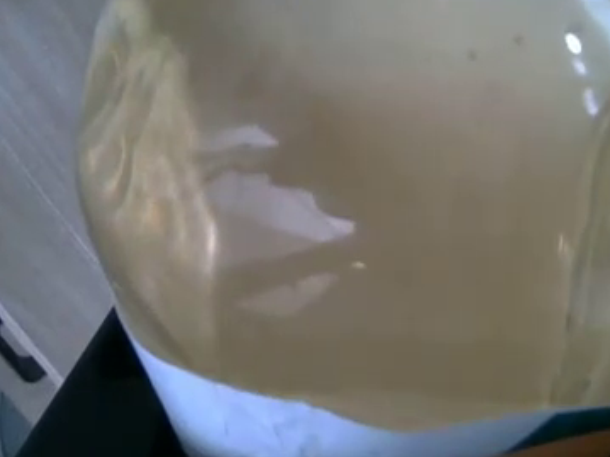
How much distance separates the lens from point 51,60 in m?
0.407

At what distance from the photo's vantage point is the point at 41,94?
0.395 meters

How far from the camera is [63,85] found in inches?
16.02

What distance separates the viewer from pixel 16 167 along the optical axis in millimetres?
369

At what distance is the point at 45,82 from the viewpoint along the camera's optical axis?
1.312ft

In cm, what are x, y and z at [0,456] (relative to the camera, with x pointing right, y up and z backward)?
(-51.6, -38.6, -92.3)

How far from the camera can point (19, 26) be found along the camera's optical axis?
1.320 ft

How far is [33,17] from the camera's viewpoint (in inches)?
16.16

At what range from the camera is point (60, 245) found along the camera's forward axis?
367 mm

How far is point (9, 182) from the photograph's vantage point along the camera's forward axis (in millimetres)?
363
